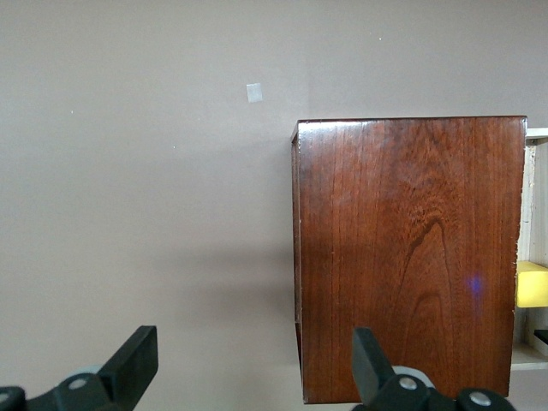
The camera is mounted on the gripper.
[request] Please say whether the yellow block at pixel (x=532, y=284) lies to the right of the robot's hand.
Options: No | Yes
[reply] Yes
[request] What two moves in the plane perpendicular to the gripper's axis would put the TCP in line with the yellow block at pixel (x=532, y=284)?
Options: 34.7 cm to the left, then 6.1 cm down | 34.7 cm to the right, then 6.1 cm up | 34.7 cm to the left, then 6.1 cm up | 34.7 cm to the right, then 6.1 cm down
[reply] 34.7 cm to the right, then 6.1 cm down
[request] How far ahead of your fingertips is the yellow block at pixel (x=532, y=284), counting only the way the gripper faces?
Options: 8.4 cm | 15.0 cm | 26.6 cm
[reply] 26.6 cm
